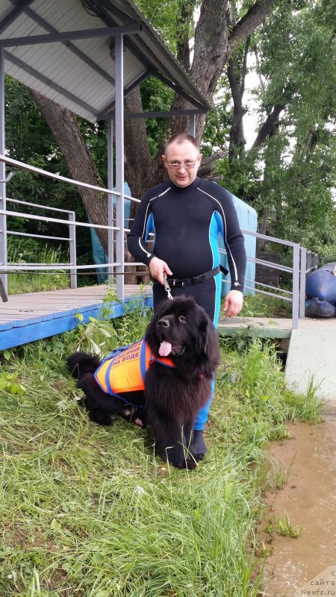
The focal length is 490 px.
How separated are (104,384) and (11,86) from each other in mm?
9934

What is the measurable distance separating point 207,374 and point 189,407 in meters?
0.21

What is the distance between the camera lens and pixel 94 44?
16.4ft

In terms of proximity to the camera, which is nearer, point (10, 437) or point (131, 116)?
point (10, 437)

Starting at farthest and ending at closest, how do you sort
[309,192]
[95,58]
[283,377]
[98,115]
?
[309,192] > [98,115] > [95,58] > [283,377]

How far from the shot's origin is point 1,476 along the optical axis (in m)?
2.15

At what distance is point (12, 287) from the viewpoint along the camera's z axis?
6.06 m

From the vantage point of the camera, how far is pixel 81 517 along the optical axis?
203cm

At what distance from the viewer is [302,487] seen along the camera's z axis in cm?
273

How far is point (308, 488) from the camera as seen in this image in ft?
8.93

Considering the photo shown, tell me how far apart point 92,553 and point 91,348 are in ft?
6.61

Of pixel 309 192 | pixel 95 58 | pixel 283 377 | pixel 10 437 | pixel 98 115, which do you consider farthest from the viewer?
pixel 309 192

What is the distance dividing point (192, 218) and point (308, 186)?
10.3 metres

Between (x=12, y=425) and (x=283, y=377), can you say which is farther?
(x=283, y=377)

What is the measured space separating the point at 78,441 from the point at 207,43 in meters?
5.92

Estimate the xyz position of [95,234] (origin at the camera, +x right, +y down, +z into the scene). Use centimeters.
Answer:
(-146, -128, 976)

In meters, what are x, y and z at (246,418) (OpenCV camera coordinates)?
(0.56, 0.85, 3.44)

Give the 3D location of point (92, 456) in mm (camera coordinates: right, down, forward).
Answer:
(-401, 843, 2592)

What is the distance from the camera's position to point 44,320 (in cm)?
347

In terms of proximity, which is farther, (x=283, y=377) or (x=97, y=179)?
(x=97, y=179)

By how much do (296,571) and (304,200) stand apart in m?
11.2

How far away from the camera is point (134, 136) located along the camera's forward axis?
7047 millimetres

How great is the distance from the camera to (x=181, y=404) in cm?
259
